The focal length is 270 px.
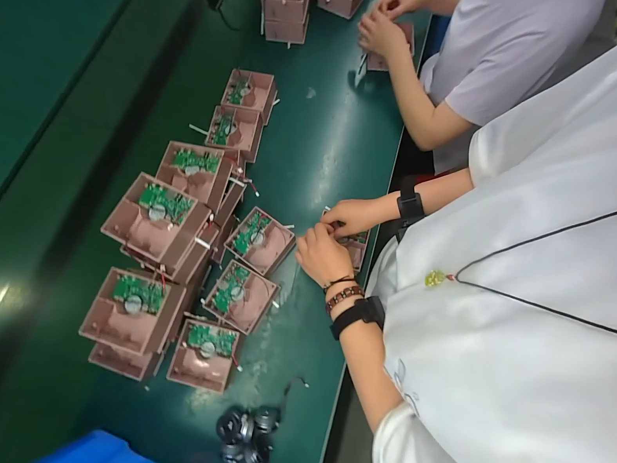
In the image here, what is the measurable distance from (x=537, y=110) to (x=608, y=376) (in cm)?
27.9

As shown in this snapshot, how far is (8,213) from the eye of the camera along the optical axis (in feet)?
2.222

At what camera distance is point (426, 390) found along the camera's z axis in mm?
208

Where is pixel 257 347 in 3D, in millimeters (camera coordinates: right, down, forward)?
(-97, 220, 521)

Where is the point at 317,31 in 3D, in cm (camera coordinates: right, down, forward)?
(2.4, -56.3, 77.4)

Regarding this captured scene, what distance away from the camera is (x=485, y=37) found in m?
0.484

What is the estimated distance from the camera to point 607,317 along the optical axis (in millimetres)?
144

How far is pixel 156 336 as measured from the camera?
0.418m

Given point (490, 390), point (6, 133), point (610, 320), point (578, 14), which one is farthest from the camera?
point (6, 133)

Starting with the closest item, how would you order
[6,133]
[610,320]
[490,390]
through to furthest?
[610,320]
[490,390]
[6,133]

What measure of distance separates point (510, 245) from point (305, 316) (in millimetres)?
395

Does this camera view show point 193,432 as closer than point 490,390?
No

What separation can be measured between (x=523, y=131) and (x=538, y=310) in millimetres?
236

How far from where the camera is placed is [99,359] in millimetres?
471

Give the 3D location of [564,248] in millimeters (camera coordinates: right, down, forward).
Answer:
(165, 11, 177)

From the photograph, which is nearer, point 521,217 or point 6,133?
point 521,217

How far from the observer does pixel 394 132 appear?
69.9 cm

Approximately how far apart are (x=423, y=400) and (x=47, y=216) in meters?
0.961

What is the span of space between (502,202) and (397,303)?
0.516 ft

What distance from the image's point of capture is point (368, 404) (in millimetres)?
305

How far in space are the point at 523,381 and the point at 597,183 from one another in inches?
5.13

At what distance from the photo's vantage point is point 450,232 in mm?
274

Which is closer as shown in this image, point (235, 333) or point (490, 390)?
point (490, 390)
